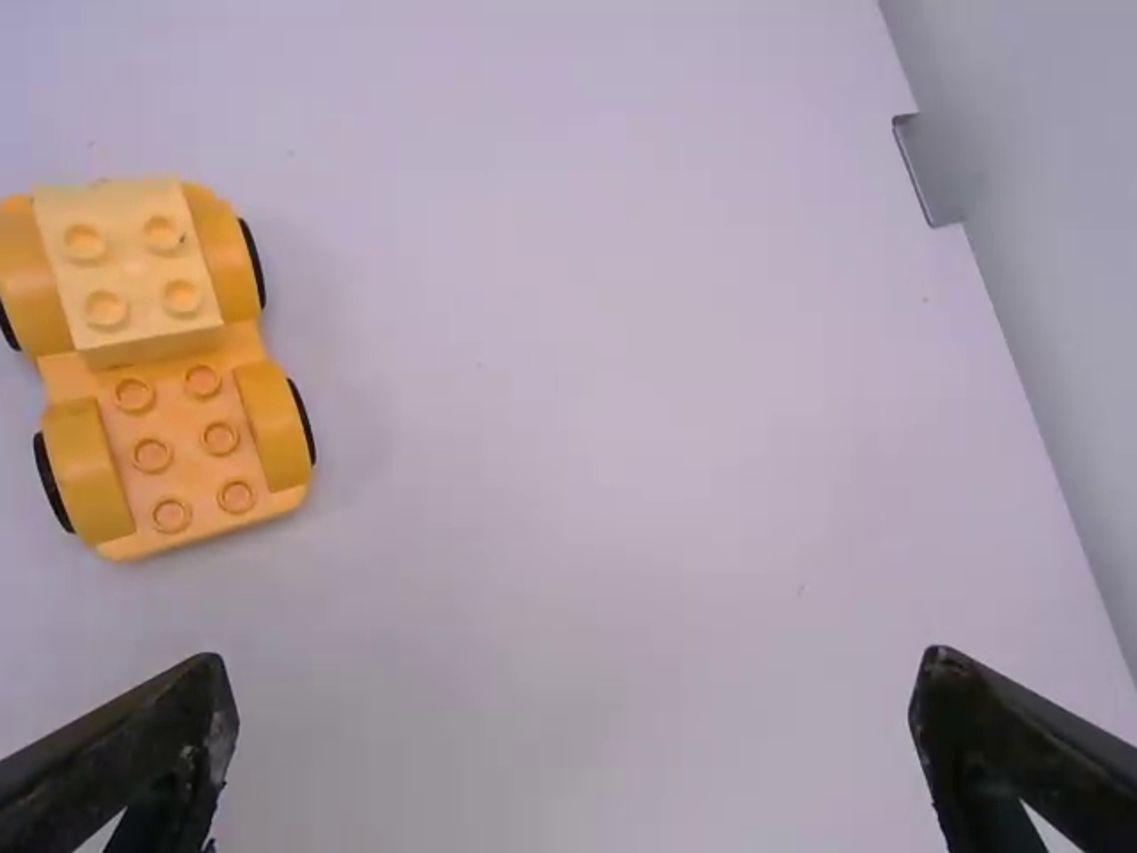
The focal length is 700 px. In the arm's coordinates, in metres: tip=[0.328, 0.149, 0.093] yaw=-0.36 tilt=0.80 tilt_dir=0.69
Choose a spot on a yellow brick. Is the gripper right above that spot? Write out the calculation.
Yellow brick: at (135, 267)
Spot straight below the gripper: (375, 637)
Error right in the image ≈ -0.069 m
Error up in the image ≈ 0.089 m
Image right, in the arm's axes = (cos(yaw), sin(yaw)) = (cos(-0.36), sin(-0.36)) = (0.936, -0.352)
Image up, in the arm's axes = (-sin(yaw), cos(yaw)) = (0.352, 0.936)
Move = error right × image right + error up × image up = -0.069 × (0.936, -0.352) + 0.089 × (0.352, 0.936) = (-0.033, 0.108) m
Target = tip + move = (0.328, 0.149) + (-0.033, 0.108) = (0.295, 0.257) m
Length of the move = √((-0.033)² + 0.108²) = 0.113 m
Lined up (within 0.02 m)? 0.113 ≥ 0.02, so no
